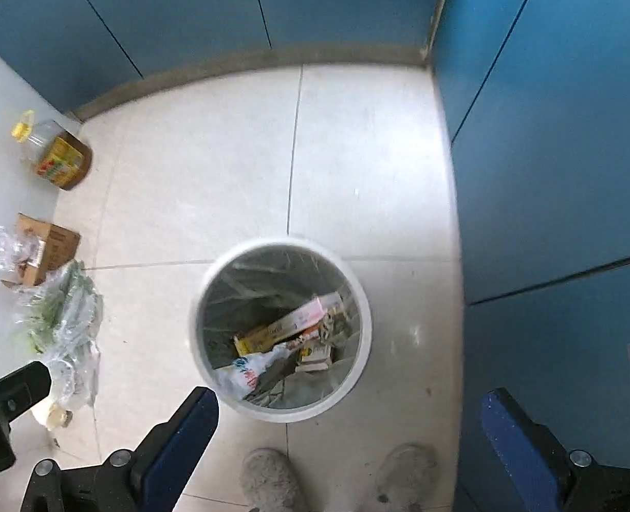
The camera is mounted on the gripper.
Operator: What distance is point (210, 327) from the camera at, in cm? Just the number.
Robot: 41.6
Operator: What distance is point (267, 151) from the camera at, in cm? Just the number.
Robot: 71.4
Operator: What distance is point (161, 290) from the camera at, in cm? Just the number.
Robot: 67.0
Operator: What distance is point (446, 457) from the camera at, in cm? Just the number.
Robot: 51.1
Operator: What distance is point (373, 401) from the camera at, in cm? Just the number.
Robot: 56.0
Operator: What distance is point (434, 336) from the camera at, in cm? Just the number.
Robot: 57.1
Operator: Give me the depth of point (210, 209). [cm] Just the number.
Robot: 69.8
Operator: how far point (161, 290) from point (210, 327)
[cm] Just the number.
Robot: 33.0
